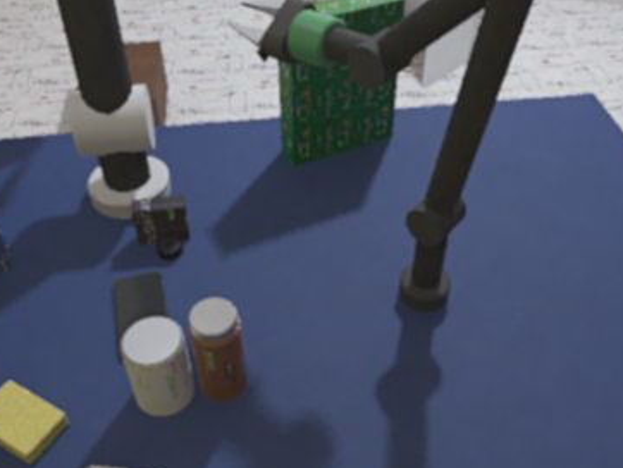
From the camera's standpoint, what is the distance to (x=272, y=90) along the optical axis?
8.552 feet

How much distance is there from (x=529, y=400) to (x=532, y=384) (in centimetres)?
2.5

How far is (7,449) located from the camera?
804 mm

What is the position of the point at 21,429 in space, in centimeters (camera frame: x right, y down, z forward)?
(-34.3, 23.1, 79.8)

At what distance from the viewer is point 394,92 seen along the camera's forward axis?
1182 millimetres

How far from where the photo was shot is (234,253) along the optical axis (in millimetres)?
1040

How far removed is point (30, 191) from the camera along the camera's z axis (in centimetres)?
114.8

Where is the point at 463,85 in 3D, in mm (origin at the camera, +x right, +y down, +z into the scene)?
(160, -156, 705)

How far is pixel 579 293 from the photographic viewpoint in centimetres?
97.9

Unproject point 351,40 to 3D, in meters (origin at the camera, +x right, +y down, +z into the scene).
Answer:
(0.048, -0.232, 0.802)

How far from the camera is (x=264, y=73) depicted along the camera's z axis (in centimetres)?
269.8

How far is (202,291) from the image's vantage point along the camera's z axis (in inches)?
38.81

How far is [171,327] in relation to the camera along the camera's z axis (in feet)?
2.629
